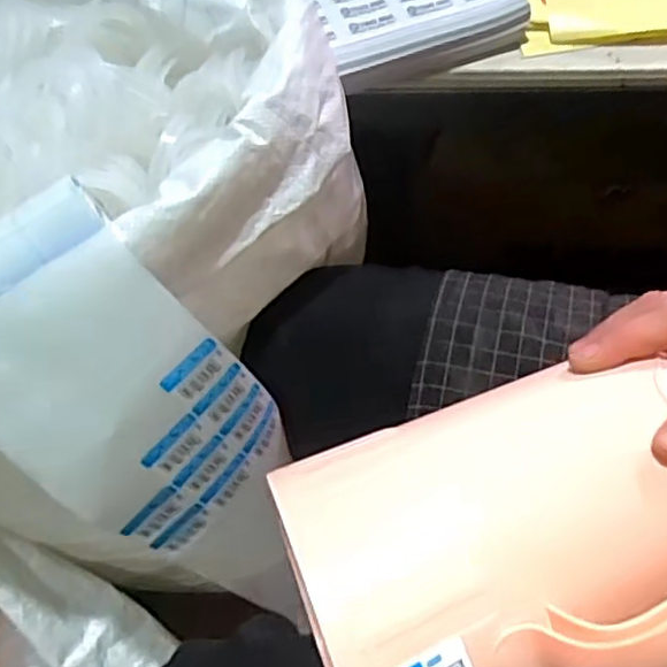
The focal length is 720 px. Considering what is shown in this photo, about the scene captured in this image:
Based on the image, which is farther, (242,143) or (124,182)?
(124,182)

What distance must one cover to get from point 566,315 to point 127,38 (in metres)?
0.38

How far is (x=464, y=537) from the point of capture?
0.28m

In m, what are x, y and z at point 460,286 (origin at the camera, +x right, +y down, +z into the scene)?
(0.090, -0.033, 0.492)

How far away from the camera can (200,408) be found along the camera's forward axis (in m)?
0.42

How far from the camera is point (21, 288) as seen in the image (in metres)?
0.39

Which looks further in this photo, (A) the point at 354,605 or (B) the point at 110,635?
(B) the point at 110,635

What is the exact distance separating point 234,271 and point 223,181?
65mm

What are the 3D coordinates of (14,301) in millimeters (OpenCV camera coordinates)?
(-153, -18, 384)

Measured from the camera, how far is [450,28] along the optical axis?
53.3 cm

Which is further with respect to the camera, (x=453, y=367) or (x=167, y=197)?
(x=453, y=367)

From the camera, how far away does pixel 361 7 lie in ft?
1.81

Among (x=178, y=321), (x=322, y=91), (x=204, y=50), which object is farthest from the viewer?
(x=204, y=50)

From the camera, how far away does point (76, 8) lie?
0.53 metres

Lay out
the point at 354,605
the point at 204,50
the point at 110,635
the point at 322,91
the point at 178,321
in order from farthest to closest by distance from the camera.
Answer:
the point at 110,635, the point at 204,50, the point at 322,91, the point at 178,321, the point at 354,605

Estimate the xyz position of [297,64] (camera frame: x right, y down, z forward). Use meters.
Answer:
(-0.021, -0.162, 0.427)

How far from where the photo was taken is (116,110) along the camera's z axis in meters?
0.47

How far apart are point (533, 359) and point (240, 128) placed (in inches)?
9.05

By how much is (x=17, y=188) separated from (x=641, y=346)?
1.244ft

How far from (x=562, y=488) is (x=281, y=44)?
0.31m

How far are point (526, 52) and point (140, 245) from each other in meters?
0.35

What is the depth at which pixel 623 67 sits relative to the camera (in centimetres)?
53.1

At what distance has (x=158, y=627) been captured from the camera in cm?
65.2
